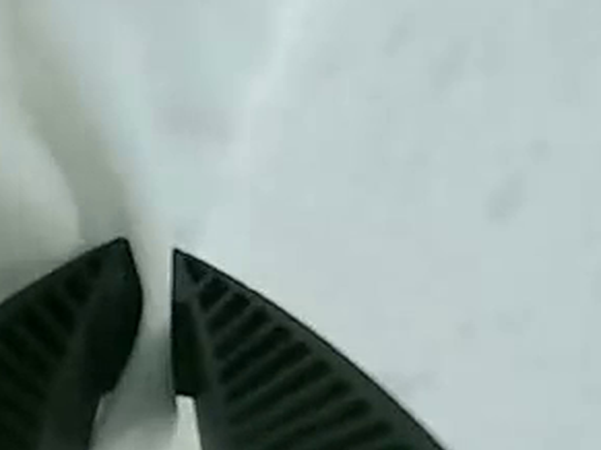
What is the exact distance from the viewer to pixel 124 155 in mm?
137

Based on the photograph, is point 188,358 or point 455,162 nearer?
point 188,358

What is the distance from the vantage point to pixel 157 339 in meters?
0.14

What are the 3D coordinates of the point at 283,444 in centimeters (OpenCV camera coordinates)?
(-0.2, 2.2, 9.6)

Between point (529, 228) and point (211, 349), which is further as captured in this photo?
point (529, 228)

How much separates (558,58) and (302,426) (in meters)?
0.08

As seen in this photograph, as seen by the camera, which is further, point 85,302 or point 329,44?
point 329,44

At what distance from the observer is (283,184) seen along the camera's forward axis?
0.15 m

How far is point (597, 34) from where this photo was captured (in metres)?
0.15

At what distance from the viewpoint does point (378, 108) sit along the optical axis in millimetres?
150

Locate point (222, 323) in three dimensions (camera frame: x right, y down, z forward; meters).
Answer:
(-0.010, 0.012, 0.117)

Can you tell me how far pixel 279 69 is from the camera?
14.6cm

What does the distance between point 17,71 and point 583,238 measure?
0.313 feet

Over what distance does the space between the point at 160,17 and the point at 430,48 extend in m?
0.04

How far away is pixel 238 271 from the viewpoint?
5.98 inches

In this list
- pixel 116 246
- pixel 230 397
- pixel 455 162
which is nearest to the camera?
pixel 230 397

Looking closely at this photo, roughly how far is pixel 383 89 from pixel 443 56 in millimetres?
11

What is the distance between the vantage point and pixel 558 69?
0.15m

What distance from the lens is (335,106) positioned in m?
0.15

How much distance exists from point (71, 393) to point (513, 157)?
84mm

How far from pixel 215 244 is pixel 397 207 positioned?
0.03 metres

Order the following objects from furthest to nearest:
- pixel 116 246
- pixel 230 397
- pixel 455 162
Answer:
pixel 455 162
pixel 116 246
pixel 230 397

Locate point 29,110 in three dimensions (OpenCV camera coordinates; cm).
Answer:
(-4.0, -1.7, 13.4)
